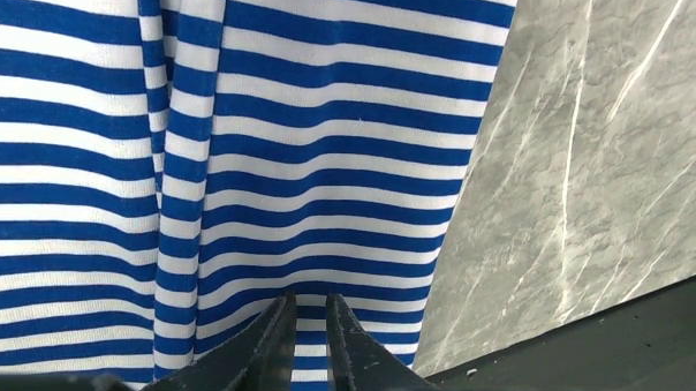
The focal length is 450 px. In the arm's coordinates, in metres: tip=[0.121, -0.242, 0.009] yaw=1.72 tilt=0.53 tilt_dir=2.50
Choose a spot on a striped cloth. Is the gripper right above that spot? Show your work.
Striped cloth: at (193, 144)
Where the gripper would land: (307, 302)
Error right in the picture ≈ -0.029 m
Error up in the picture ≈ 0.056 m
Picture right, in the arm's axes = (cos(yaw), sin(yaw)) = (cos(1.72), sin(1.72)) = (-0.149, 0.989)
Picture up, in the arm's axes = (-sin(yaw), cos(yaw)) = (-0.989, -0.149)
Move = error right × picture right + error up × picture up = -0.029 × (-0.149, 0.989) + 0.056 × (-0.989, -0.149) = (-0.051, -0.037) m
New position = tip + move = (0.121, -0.242) + (-0.051, -0.037) = (0.070, -0.279) m
Distance to move = √((-0.051)² + (-0.037)²) = 0.063 m
Lined up (within 0.02 m)? 0.063 ≥ 0.02, so no
